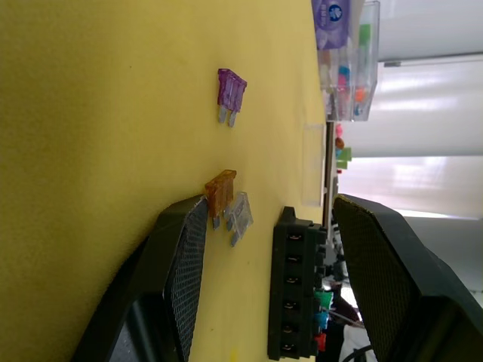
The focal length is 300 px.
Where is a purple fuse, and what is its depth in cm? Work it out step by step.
Position in the image: (232, 84)
Opposite edges: (231, 126), (232, 72)
Span in the image = √((232 - 231)² + (126 - 72)²) = 54 px
Actual span ≈ 2.2 cm
Depth = focal length · actual span / span in the image = 300 · 2.2 / 54 = 12.2 cm
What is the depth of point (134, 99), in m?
0.072
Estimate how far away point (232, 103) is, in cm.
11.8
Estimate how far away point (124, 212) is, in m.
0.070
